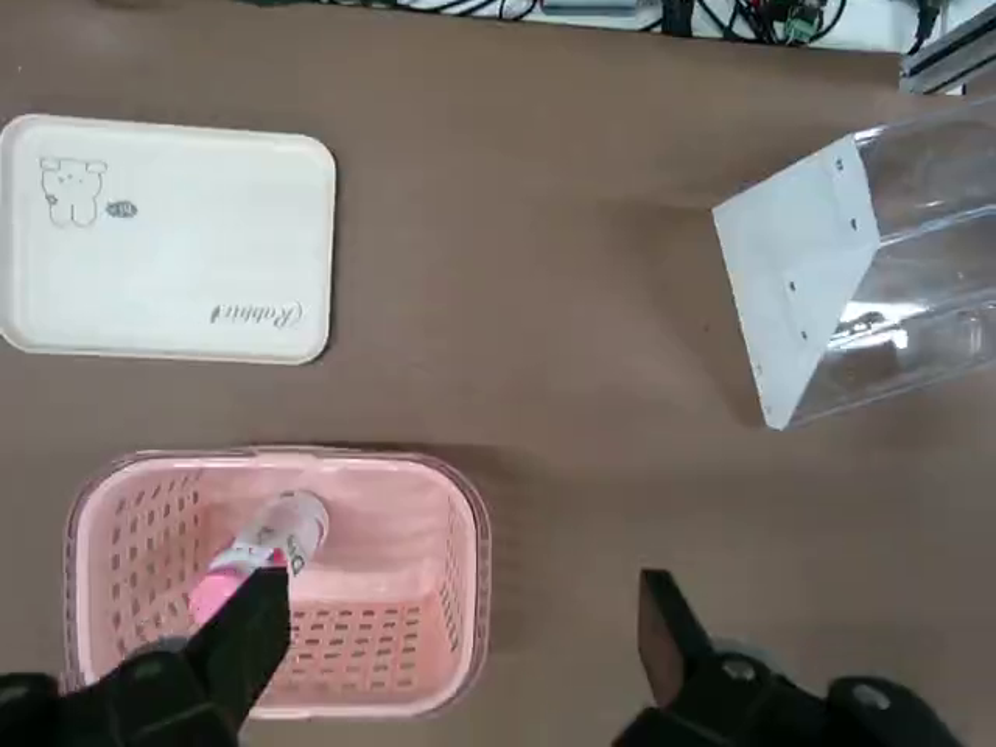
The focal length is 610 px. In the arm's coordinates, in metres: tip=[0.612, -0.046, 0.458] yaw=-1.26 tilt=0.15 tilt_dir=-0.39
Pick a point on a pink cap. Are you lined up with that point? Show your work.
Pink cap: pixel (206, 599)
Spot straight below the gripper: (458, 425)
Error right in the image ≈ -0.167 m
Error up in the image ≈ -0.095 m
Image right, in the arm's axes = (cos(yaw), sin(yaw)) = (cos(-1.26), sin(-1.26)) = (0.306, -0.952)
Image up, in the arm's axes = (-sin(yaw), cos(yaw)) = (0.952, 0.306)
Move = error right × image right + error up × image up = -0.167 × (0.306, -0.952) + (-0.095) × (0.952, 0.306) = (-0.142, 0.130) m
Goal = tip + move = (0.612, -0.046) + (-0.142, 0.130) = (0.470, 0.084) m
Length of the move = √((-0.142)² + 0.130²) = 0.193 m
Lined up (within 0.02 m)? 0.193 ≥ 0.02, so no
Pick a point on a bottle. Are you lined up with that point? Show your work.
Bottle: pixel (288, 528)
Spot straight below the gripper: (458, 425)
Error right in the image ≈ -0.141 m
Error up in the image ≈ -0.075 m
Image right, in the arm's axes = (cos(yaw), sin(yaw)) = (cos(-1.26), sin(-1.26)) = (0.306, -0.952)
Image up, in the arm's axes = (-sin(yaw), cos(yaw)) = (0.952, 0.306)
Move = error right × image right + error up × image up = -0.141 × (0.306, -0.952) + (-0.075) × (0.952, 0.306) = (-0.115, 0.111) m
Goal = tip + move = (0.612, -0.046) + (-0.115, 0.111) = (0.497, 0.065) m
Length of the move = √((-0.115)² + 0.111²) = 0.160 m
Lined up (within 0.02 m)? 0.160 ≥ 0.02, so no
